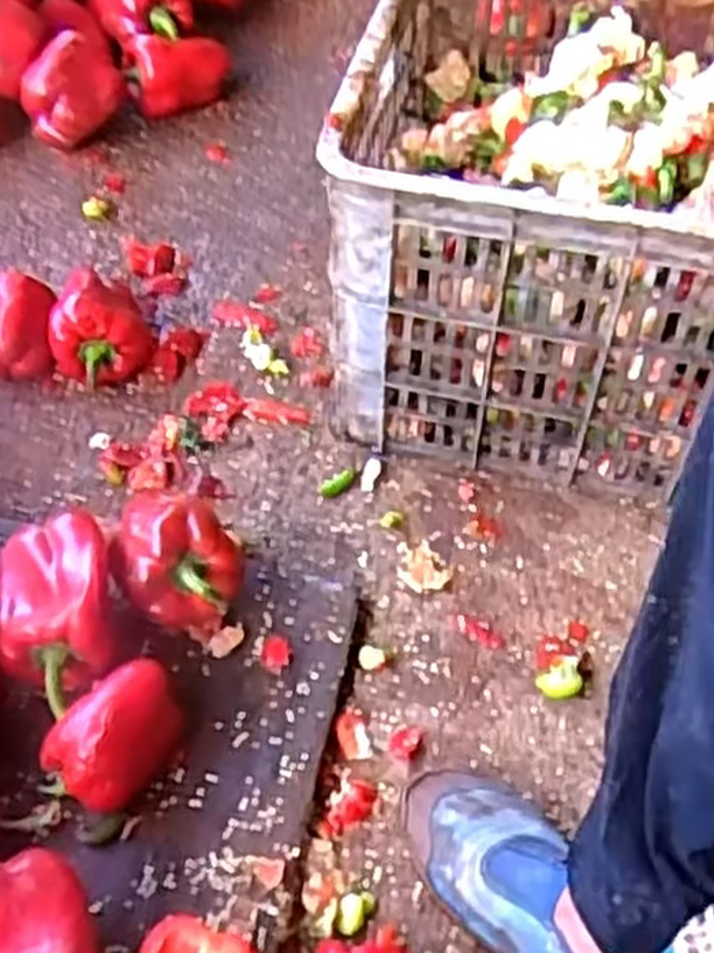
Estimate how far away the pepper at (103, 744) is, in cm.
69.3
